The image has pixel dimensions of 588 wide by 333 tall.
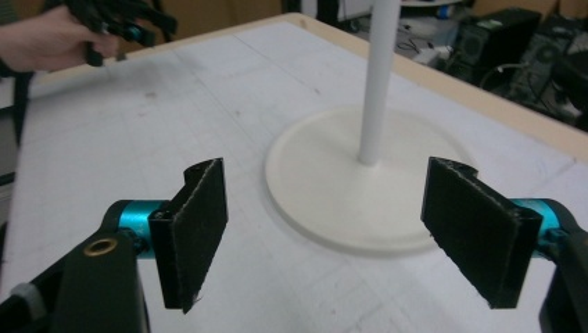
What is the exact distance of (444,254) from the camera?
0.744 ft

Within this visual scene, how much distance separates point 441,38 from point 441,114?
7.690ft

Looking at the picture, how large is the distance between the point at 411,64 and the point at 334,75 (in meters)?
0.126

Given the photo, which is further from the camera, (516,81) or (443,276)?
(516,81)

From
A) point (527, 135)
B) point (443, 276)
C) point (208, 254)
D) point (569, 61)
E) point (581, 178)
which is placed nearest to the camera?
point (208, 254)

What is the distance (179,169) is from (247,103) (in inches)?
5.78

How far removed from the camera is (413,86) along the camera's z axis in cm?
42.3

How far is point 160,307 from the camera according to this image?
21.3cm

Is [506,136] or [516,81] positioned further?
[516,81]

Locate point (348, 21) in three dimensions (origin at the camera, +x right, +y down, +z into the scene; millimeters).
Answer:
(444, -1163, 2415)

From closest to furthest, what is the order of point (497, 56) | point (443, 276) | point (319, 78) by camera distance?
point (443, 276) < point (319, 78) < point (497, 56)

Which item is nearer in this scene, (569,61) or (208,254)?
(208,254)

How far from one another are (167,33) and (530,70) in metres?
1.669

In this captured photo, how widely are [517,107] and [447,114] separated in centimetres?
8.9

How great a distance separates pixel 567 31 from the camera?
1.291 meters

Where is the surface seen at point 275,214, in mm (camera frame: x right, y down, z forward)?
(-16, 43, 268)

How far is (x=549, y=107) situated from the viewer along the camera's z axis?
1.408 meters

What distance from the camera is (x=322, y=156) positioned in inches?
11.93

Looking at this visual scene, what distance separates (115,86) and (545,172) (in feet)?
1.926

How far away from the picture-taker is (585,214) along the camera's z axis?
0.245 m

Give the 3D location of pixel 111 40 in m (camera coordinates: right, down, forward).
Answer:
(-0.265, -0.183, 0.437)

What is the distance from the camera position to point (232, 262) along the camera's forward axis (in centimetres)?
23.5

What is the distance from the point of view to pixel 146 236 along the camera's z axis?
72 millimetres
